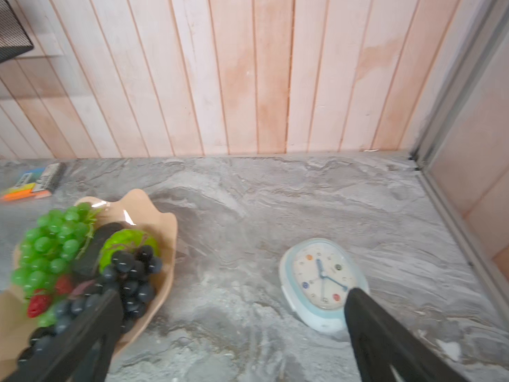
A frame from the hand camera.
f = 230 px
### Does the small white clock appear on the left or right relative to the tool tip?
Right

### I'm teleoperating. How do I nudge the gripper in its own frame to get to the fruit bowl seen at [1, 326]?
Left 11.0 inches, down 8.0 inches, forward 4.5 inches

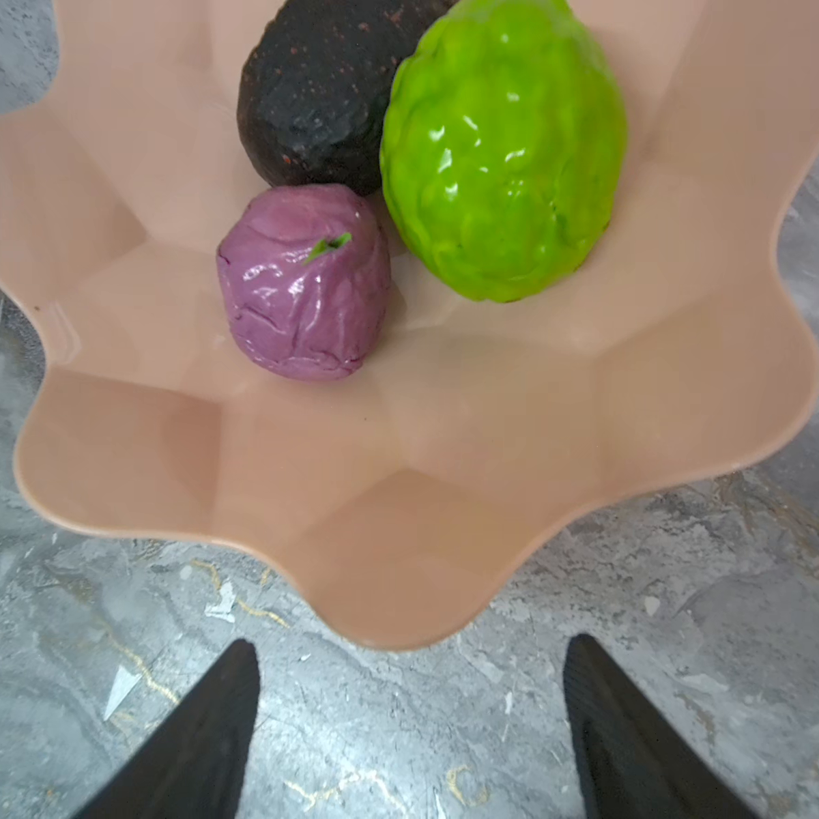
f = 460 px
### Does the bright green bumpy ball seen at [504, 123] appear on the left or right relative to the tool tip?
Right

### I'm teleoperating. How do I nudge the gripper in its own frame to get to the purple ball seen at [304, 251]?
Left 1.0 inches, up 2.6 inches, forward 2.7 inches

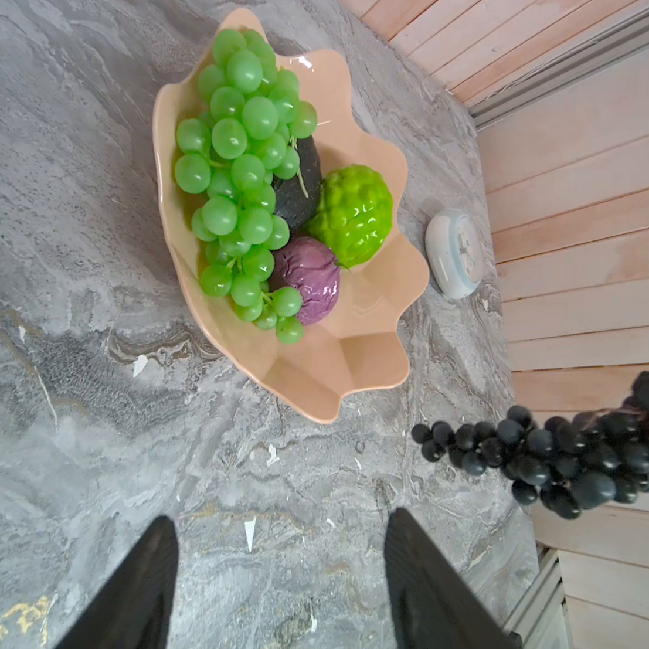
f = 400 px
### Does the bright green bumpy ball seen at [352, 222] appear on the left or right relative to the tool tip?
Right

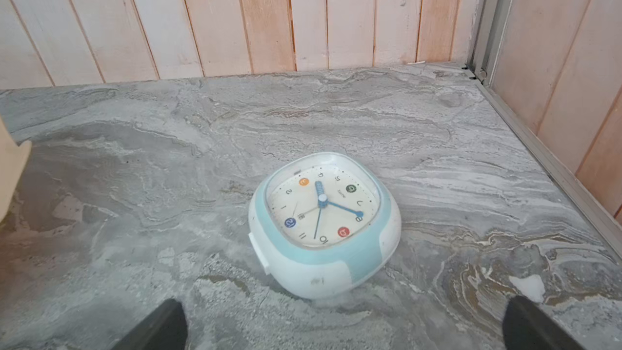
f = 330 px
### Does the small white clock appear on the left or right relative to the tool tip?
Left

